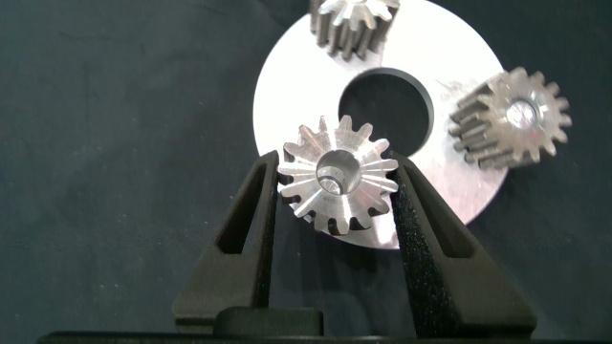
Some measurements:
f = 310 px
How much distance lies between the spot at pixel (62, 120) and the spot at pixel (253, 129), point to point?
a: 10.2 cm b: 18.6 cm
a
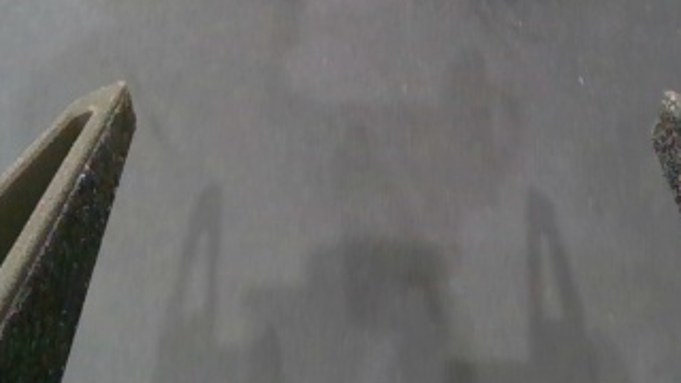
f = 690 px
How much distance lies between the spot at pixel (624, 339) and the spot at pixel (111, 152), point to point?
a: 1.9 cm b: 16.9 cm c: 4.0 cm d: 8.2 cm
b
